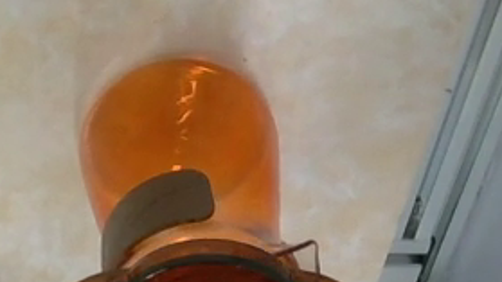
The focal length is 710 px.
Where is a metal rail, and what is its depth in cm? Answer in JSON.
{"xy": [488, 101], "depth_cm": 36.4}
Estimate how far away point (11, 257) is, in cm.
35.5
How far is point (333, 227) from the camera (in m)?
0.375
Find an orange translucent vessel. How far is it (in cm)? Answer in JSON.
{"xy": [182, 155], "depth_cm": 26.0}
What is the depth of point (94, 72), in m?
0.302
